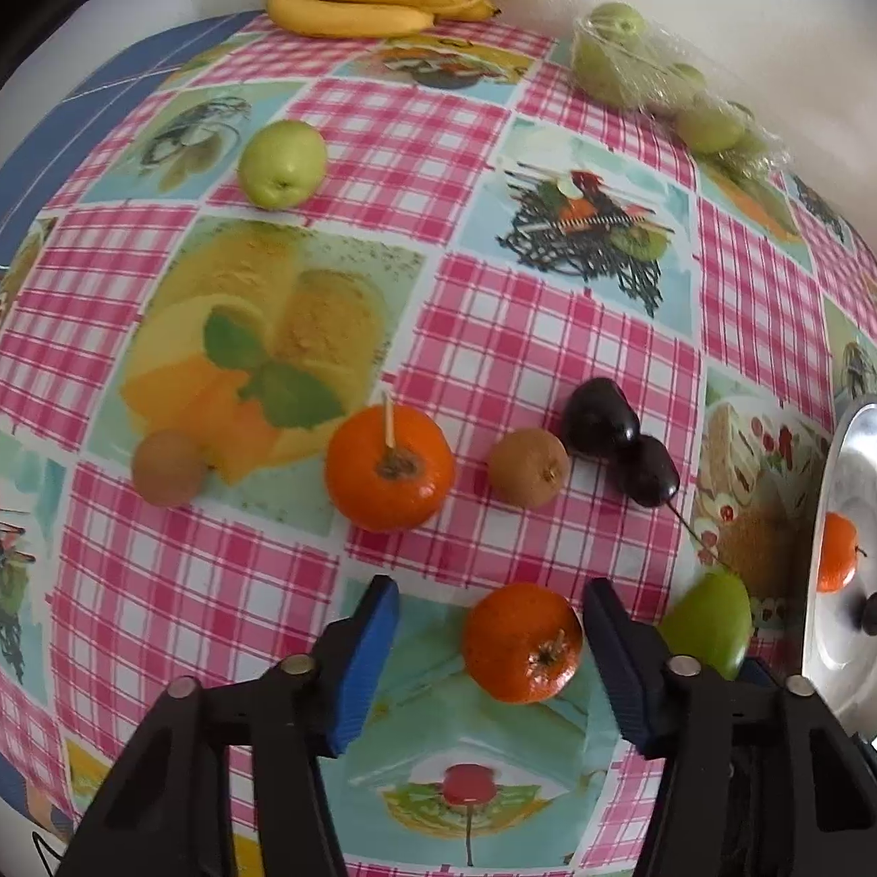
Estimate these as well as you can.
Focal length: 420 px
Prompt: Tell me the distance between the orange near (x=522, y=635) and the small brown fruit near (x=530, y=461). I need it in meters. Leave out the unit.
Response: 0.050

